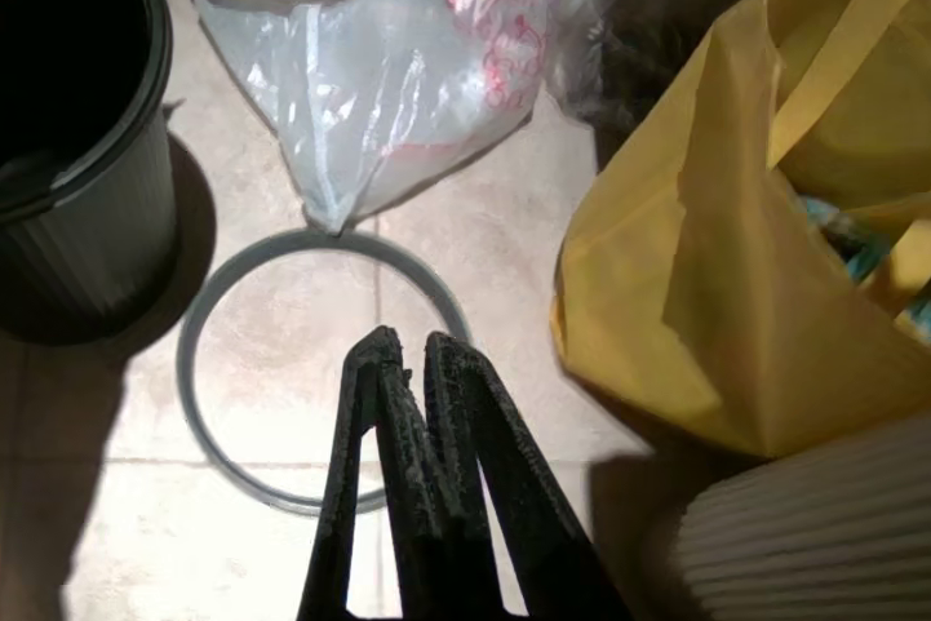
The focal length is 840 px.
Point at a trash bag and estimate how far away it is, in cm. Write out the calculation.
Pixel: (389, 29)
Opposite edges: (235, 76), (597, 76)
Span in pixels = 597 - 235 = 362 px
Physical span ~ 33.7 cm
Depth = focal length * physical span / span in pixels = 840 * 33.7 / 362 = 78.2 cm
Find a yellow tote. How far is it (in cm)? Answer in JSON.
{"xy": [843, 100], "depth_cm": 51.0}
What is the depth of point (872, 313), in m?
0.407
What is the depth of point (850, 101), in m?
0.507
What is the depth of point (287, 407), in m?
0.700
